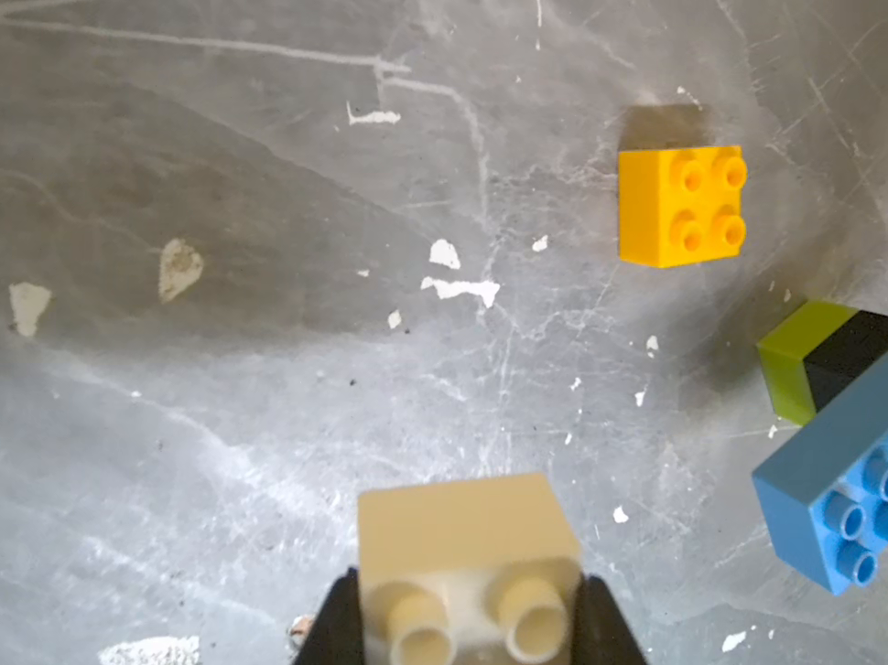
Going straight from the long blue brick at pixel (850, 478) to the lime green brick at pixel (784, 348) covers 5.6 centimeters.
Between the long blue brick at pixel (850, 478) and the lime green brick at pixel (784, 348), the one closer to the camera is the long blue brick.
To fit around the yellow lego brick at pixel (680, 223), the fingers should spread 3.5 centimeters.
